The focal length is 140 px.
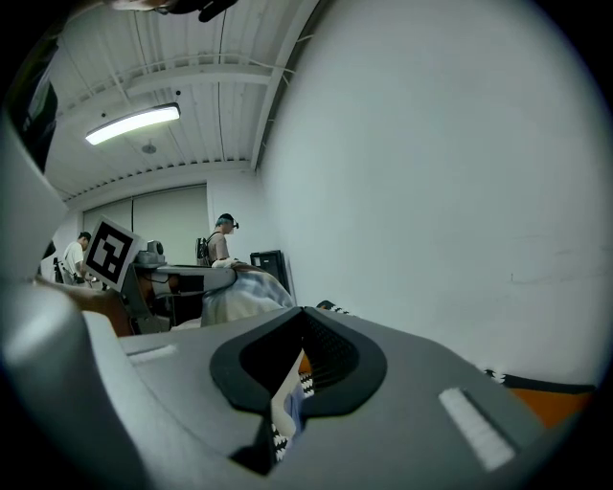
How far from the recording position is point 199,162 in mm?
2165

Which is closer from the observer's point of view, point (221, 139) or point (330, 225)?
point (330, 225)

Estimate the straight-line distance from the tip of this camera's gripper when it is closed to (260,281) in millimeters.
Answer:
108

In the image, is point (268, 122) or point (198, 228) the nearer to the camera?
point (268, 122)

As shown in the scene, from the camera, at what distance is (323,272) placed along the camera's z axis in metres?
1.020

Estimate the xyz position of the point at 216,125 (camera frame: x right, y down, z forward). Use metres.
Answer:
(-1.260, -1.642, 1.503)

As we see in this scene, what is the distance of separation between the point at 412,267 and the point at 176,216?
11.291 feet

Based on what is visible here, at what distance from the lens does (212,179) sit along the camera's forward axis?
2.363 m

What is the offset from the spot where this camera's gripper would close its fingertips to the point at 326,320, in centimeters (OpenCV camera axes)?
(2.0, 0.0, -1.6)

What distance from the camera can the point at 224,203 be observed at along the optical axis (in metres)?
2.429

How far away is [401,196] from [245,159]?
2.998 m

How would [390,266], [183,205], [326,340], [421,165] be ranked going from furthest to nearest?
1. [183,205]
2. [390,266]
3. [421,165]
4. [326,340]

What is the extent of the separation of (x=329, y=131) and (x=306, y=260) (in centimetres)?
99.0

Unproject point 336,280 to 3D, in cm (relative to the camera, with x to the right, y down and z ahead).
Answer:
(18.8, 24.1, 88.0)

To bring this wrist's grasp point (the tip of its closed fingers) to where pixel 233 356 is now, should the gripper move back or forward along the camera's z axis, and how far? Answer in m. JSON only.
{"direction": "back", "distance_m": 0.055}

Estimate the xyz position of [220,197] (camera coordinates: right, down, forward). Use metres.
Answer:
(-1.609, -0.844, 2.413)

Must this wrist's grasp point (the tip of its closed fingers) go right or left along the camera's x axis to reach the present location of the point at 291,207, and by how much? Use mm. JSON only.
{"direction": "left", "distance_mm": 143}

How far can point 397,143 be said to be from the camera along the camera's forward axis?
401mm

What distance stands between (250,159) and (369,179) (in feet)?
9.250

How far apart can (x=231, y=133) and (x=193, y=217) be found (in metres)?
1.669

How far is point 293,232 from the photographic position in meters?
1.443

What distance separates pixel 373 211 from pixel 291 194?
95.5 cm

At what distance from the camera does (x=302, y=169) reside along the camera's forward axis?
108.6 centimetres

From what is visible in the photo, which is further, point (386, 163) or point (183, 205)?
point (183, 205)

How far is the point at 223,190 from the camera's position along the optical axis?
7.991ft

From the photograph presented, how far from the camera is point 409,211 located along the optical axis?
1.399 feet

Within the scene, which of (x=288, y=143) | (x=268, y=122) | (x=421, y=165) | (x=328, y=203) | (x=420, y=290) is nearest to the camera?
(x=421, y=165)
